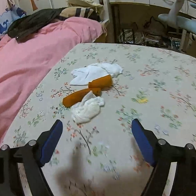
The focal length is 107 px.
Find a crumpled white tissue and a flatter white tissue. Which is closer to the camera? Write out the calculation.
Crumpled white tissue: pixel (87, 109), depth ≈ 17.6 cm
Flatter white tissue: pixel (97, 74), depth ≈ 24.1 cm
Compare the depths: 17.6 < 24.1
Closer to the camera: crumpled white tissue
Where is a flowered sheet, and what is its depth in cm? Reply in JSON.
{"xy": [158, 98], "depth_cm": 18.5}
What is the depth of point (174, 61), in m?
0.255
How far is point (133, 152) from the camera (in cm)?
13.0
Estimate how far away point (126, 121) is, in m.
0.166
